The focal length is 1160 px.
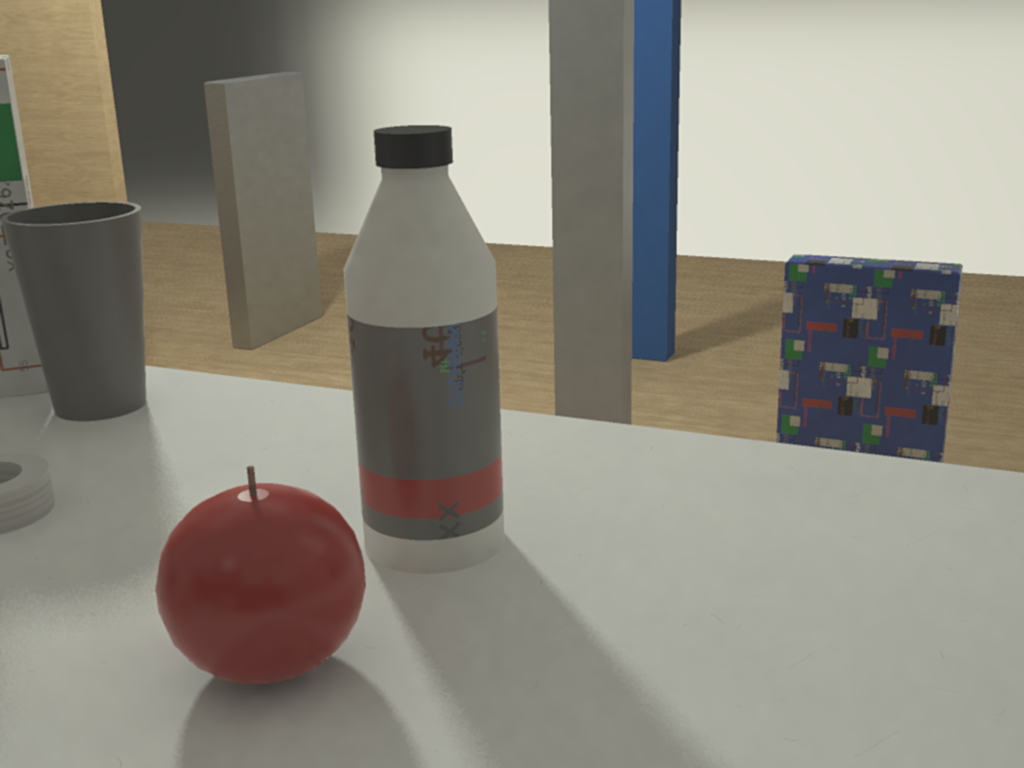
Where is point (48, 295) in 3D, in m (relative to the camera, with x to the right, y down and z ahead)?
(-0.249, -0.048, 0.624)

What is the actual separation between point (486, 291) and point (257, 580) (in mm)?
146

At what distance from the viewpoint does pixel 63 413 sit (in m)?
0.656

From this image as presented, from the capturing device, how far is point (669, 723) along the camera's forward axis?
372 mm

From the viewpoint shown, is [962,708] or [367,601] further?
[367,601]

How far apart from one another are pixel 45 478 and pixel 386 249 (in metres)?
0.215

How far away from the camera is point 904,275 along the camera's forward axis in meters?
2.248

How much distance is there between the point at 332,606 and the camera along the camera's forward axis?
1.245 ft

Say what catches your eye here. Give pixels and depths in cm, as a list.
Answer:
- cup (84,303): 62.7 cm

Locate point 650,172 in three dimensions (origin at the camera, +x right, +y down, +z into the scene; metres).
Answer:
(0.416, -0.636, 3.491)

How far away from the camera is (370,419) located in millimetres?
459

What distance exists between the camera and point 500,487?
48.4cm

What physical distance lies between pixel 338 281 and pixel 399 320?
14.593ft

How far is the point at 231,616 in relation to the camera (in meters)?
0.366

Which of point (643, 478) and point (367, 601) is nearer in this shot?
point (367, 601)

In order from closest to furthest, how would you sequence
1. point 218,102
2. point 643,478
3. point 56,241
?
point 643,478 < point 56,241 < point 218,102

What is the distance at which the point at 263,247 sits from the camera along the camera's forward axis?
3.905 m

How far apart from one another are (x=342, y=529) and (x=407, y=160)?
0.140m
